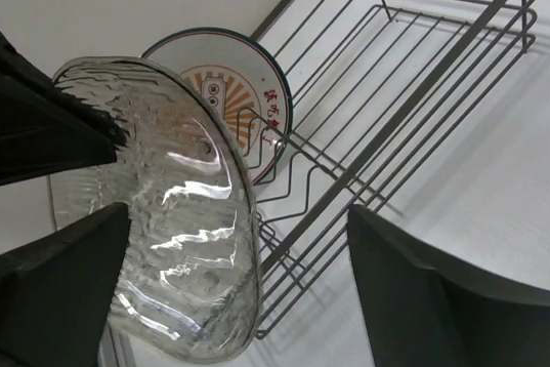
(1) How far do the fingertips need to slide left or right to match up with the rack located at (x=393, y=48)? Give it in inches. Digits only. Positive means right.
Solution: +7
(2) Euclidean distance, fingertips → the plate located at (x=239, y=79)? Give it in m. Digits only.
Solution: 0.33
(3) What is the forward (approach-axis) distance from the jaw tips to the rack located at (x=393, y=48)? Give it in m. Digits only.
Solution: 0.33
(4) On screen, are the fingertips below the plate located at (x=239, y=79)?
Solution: yes
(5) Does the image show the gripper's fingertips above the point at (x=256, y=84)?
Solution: no
